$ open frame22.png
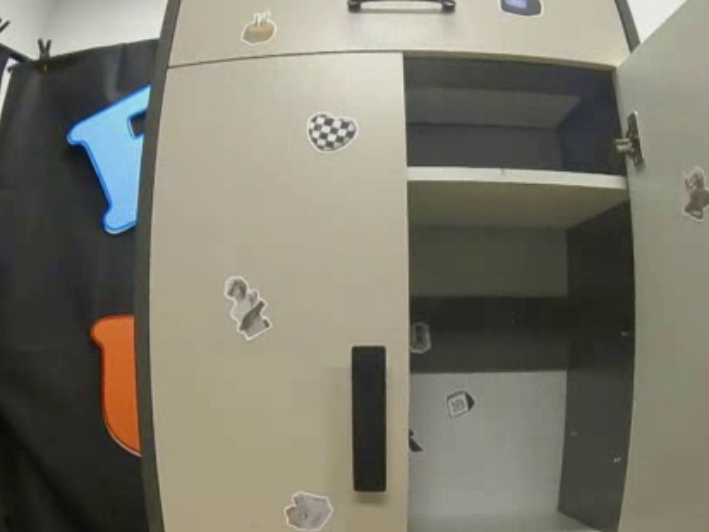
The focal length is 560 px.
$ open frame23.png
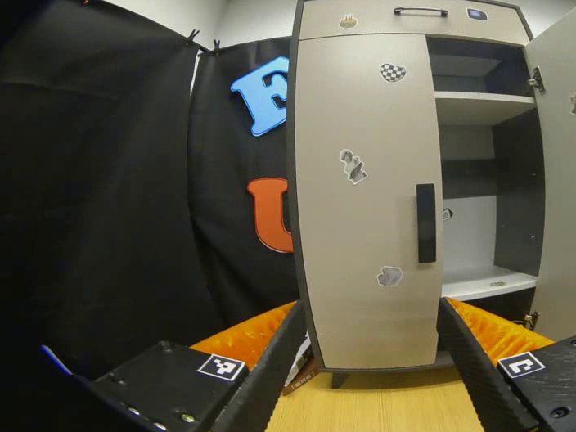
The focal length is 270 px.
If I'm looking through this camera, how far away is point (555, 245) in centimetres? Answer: 28.5 centimeters
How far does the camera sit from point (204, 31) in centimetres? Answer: 115.9 centimeters
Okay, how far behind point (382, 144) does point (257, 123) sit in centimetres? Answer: 54.0 centimeters
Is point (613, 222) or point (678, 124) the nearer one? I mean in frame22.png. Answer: point (678, 124)
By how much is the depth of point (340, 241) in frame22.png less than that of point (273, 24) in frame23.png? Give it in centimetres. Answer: 58.0 centimeters
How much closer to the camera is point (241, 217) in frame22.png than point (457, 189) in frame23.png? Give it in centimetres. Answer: 9.6 centimeters
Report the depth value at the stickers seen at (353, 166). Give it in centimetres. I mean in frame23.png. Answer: 41.6 centimeters
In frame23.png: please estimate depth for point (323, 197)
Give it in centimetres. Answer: 44.2 centimeters
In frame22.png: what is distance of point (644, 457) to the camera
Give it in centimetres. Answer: 43.6 centimeters
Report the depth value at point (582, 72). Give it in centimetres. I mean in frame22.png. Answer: 54.0 centimeters
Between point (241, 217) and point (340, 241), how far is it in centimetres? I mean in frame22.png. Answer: 9.9 centimeters
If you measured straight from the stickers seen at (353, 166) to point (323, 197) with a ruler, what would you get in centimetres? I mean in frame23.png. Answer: 7.9 centimeters
